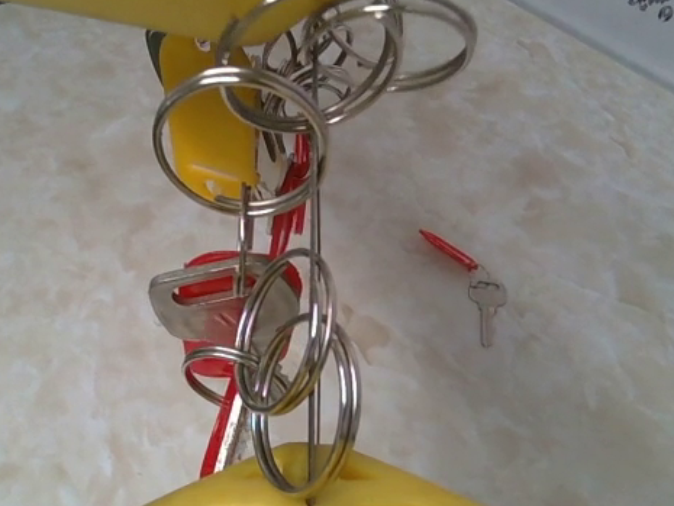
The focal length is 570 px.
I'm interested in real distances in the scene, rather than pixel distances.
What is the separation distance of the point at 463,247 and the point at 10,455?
314mm

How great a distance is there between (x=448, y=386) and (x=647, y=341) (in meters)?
0.143

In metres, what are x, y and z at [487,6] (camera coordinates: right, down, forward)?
(0.169, -0.277, 0.649)

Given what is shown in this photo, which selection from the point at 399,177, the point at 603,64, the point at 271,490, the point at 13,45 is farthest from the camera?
the point at 603,64

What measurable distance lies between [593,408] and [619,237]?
15.1 centimetres

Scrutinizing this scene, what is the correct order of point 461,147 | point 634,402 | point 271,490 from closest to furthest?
point 271,490 < point 634,402 < point 461,147

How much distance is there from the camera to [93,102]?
483 mm

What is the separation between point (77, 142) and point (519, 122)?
0.380 m

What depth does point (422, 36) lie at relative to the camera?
1.950 feet

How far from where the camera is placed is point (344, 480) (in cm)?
7.7

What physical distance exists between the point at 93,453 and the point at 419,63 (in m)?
0.450

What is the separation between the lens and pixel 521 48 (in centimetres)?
59.9

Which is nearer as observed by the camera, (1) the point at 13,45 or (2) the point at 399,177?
(2) the point at 399,177

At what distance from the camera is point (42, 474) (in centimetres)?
28.9

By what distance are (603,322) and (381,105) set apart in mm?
260

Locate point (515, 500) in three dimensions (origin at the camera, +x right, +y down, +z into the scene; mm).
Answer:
(95, 133, 308)

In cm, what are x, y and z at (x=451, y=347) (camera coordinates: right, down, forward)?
(7.2, 6.0, 36.4)

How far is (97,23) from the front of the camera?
562mm

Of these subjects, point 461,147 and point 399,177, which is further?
point 461,147

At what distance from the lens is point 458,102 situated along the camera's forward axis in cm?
52.9

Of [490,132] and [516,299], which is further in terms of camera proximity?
[490,132]

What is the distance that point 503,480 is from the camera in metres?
0.314

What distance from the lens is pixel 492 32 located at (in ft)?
2.011
